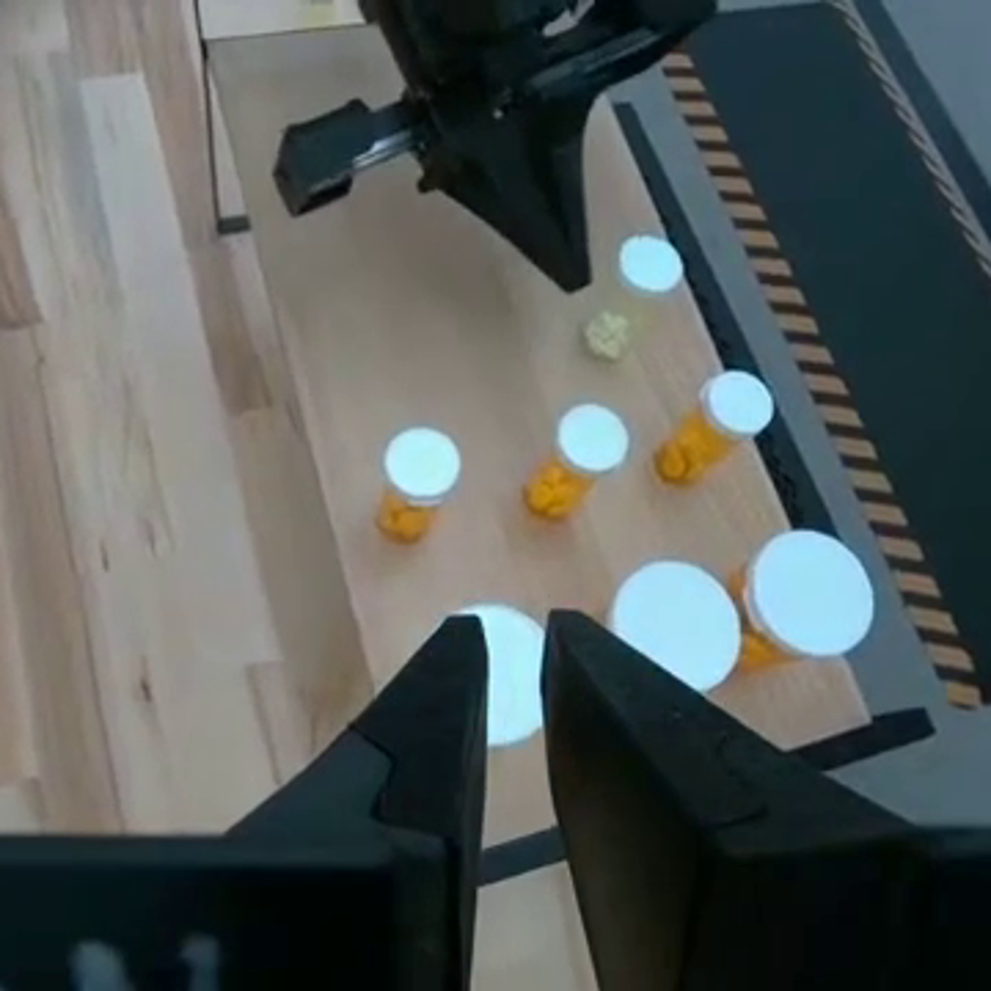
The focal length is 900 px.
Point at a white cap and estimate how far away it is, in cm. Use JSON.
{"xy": [673, 617], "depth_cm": 29.9}
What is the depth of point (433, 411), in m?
0.389
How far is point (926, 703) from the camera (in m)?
1.410
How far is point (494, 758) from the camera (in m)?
0.340
